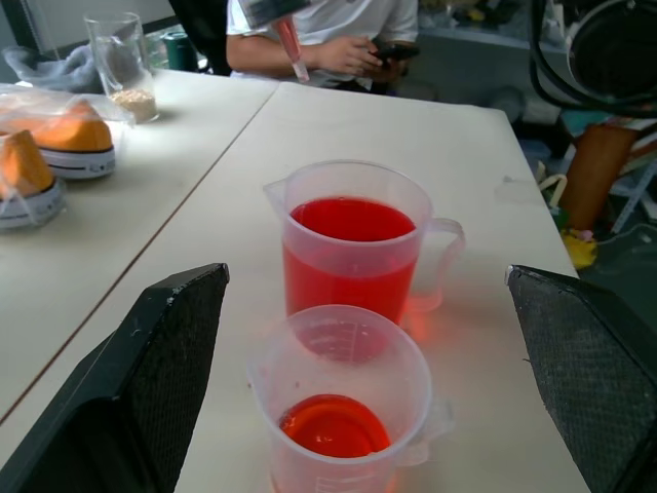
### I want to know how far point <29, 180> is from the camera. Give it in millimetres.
331 millimetres

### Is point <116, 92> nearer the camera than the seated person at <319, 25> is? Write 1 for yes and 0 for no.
1

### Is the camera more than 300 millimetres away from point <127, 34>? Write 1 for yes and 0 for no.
1

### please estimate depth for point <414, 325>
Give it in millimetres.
305 millimetres

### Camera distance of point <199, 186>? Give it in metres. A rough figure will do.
0.43 metres

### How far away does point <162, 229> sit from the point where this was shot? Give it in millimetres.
366 millimetres

